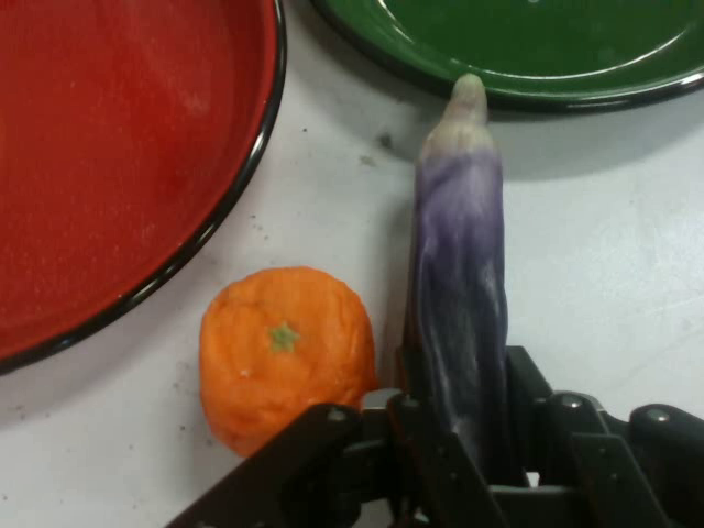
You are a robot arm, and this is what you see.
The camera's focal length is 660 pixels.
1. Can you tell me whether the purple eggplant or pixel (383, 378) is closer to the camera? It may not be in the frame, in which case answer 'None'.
the purple eggplant
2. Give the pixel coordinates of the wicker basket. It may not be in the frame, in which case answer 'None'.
None
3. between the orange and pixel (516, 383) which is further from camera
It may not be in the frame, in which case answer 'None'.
The farther one is the orange.
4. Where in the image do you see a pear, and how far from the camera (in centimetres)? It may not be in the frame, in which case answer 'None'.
None
